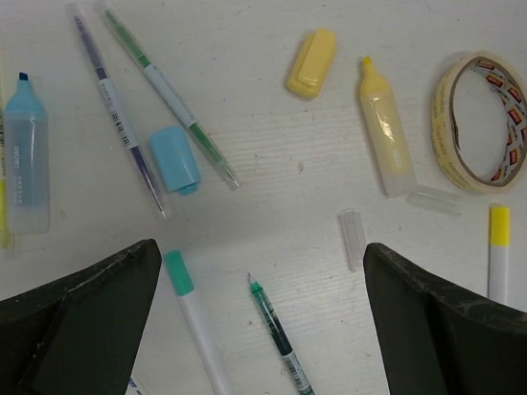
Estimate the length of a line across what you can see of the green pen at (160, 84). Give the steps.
True size ≈ 15.7 cm
Opposite edges: (97, 1), (239, 187)
Size in the image = √((239 − 97)² + (187 − 1)²) = 234 px
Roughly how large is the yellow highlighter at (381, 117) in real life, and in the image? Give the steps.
True size ≈ 10.3 cm
Opposite edges: (366, 58), (403, 195)
Size in the image = √((403 − 366)² + (195 − 58)²) = 142 px
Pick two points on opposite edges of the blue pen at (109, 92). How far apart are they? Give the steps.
True size ≈ 15.4 cm
Opposite edges: (71, 4), (163, 216)
Size in the image = √((163 − 71)² + (216 − 4)²) = 231 px
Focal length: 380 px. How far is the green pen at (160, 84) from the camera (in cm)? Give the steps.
Distance from the camera = focal length × true size ÷ size in the image = 380 × 15.7 ÷ 234 = 25.5 cm
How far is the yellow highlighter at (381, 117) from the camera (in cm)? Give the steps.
Distance from the camera = focal length × true size ÷ size in the image = 380 × 10.3 ÷ 142 = 27.6 cm
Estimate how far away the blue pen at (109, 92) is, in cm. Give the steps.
Distance from the camera = focal length × true size ÷ size in the image = 380 × 15.4 ÷ 231 = 25.3 cm
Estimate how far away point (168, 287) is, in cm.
26.4
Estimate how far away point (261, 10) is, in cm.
26.6
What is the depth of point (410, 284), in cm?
9.9
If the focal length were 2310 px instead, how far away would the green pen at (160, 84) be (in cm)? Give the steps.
Distance from the camera = focal length × true size ÷ size in the image = 2310 × 15.7 ÷ 234 = 155.0 cm
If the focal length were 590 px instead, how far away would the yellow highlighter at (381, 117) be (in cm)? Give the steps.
Distance from the camera = focal length × true size ÷ size in the image = 590 × 10.3 ÷ 142 = 42.8 cm
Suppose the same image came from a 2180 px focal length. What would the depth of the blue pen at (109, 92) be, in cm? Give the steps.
Distance from the camera = focal length × true size ÷ size in the image = 2180 × 15.4 ÷ 231 = 145.3 cm
